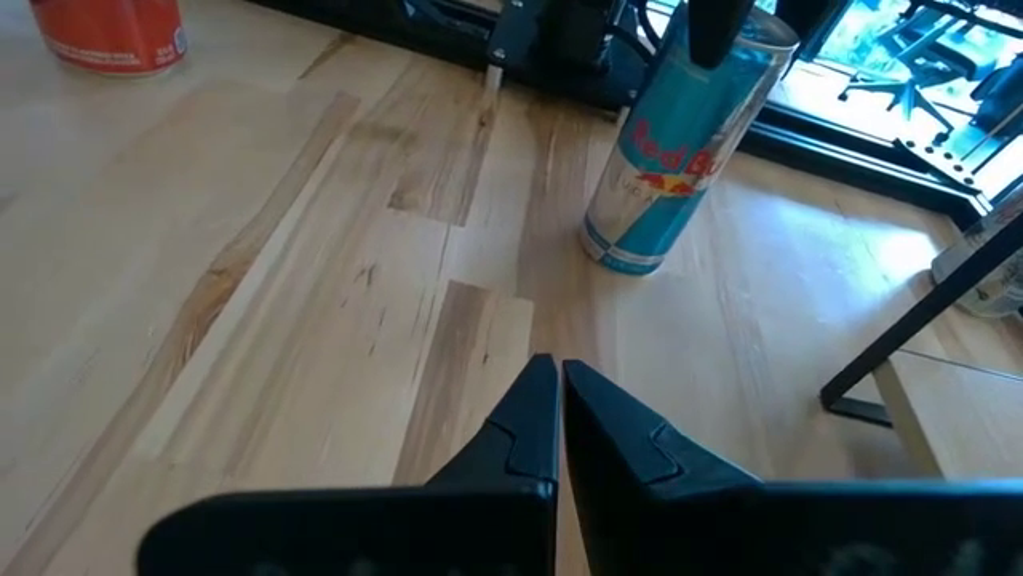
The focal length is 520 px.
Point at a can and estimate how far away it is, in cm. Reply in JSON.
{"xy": [697, 106], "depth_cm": 21.7}
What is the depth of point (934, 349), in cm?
32.6
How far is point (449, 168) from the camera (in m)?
0.318
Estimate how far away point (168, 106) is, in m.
0.289
